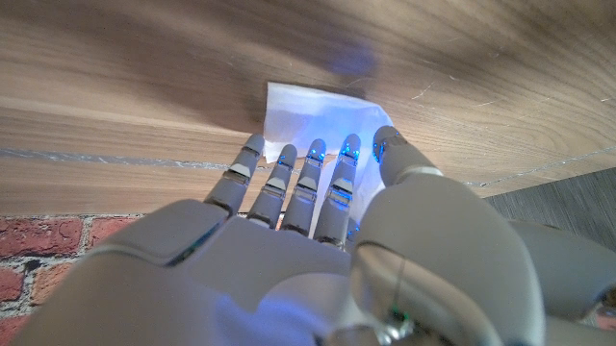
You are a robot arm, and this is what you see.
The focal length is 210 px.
<question>I want to know how far the tissue at (318, 114) is from the camera. A rough figure will do.</question>
<answer>16 centimeters.</answer>
<question>Tell me the distance from the viewpoint to the spot at (174, 168). A rough figure will do.</question>
<answer>24 centimeters.</answer>
<question>In the actual world, the spot at (542, 31) is how far from the tissue at (318, 114)? A rough figure will do.</question>
<answer>14 centimeters.</answer>
<question>Looking from the camera, how much further away is the spot at (453, 74) than the spot at (241, 73)? A rough figure will do.</question>
<answer>2 centimeters.</answer>
<question>I want to know how far the spot at (542, 31) is from the camera. A rough figure will do.</question>
<answer>13 centimeters.</answer>
<question>From the spot at (241, 73), how far is the spot at (156, 49)? A rough figure will do.</question>
<answer>4 centimeters.</answer>
<question>Which lies at the greater depth: the spot at (264, 98) or the spot at (152, 164)?</question>
<answer>The spot at (152, 164).</answer>
